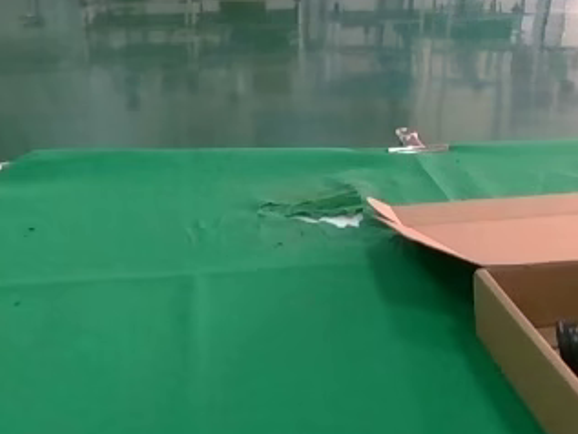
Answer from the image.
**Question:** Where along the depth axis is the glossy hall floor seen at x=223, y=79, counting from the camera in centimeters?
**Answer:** 327 cm

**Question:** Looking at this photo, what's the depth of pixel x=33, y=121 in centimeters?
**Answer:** 285 cm

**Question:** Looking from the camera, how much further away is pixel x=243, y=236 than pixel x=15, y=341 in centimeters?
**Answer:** 15 cm

